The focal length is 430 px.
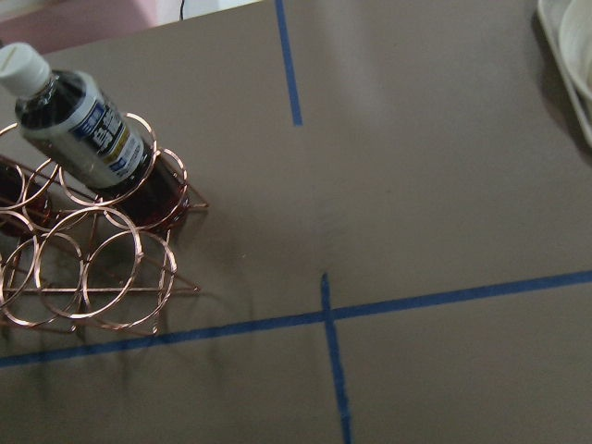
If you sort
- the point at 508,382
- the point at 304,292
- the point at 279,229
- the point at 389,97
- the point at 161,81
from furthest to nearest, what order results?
the point at 161,81
the point at 389,97
the point at 279,229
the point at 304,292
the point at 508,382

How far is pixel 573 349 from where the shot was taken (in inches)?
13.48

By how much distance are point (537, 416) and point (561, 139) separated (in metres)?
0.247

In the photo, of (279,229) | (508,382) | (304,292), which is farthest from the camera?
(279,229)

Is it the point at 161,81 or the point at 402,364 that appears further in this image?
the point at 161,81

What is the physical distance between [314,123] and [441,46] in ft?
0.527

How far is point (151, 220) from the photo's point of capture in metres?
0.415

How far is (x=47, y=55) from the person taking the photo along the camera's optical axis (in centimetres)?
57.5

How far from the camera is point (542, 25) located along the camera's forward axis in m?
0.441

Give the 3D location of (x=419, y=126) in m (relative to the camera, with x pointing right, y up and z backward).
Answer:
(0.124, 0.099, -0.435)

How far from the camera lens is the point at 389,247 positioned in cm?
39.8

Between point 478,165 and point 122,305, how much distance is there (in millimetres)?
372

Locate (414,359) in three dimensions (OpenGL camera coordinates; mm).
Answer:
(100, -113, -362)

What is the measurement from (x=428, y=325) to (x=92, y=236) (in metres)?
0.349

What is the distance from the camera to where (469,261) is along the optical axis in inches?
14.99

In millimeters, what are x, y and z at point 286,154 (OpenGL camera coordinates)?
(-11, 73, -452)

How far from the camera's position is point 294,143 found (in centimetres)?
45.5

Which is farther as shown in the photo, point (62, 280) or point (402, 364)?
point (62, 280)

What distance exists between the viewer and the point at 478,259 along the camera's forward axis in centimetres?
38.0

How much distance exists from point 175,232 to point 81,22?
421mm

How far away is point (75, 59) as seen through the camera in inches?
22.07

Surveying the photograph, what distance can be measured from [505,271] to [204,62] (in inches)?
15.79
